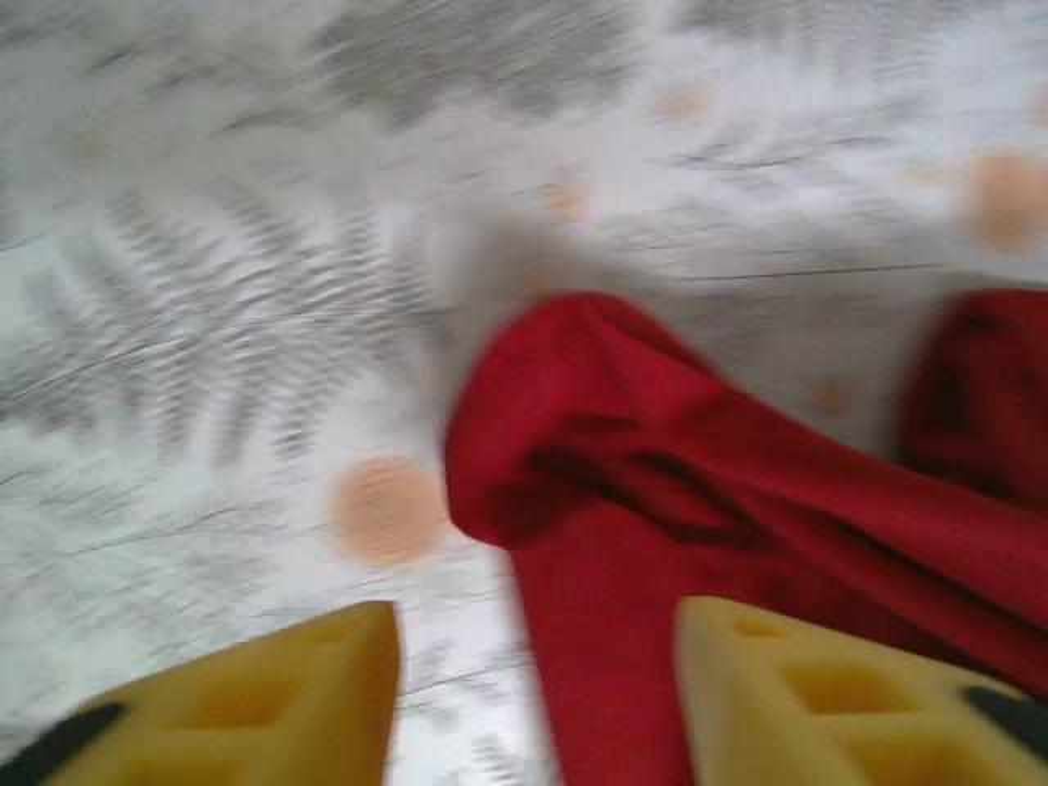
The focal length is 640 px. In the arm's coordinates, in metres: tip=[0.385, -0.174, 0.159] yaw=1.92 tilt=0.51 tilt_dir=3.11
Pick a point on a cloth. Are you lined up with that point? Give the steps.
Cloth: pixel (639, 487)
Spot straight below the gripper: (463, 503)
Offset right in the image ~ 0.061 m
Offset up in the image ~ 0.003 m
Image right, in the arm's axes = (cos(yaw), sin(yaw)) = (cos(1.92), sin(1.92)) = (-0.342, 0.940)
Image up, in the arm's axes = (-sin(yaw), cos(yaw)) = (-0.940, -0.342)
Move = offset right * image right + offset up * image up = 0.061 * (-0.342, 0.940) + 0.003 * (-0.940, -0.342) = (-0.024, 0.056) m
New position = tip + move = (0.385, -0.174) + (-0.024, 0.056) = (0.361, -0.118) m
Distance to move = sqrt((-0.024)**2 + 0.056**2) = 0.061 m
Lined up (within 0.02 m)? 0.061 >= 0.02, so no
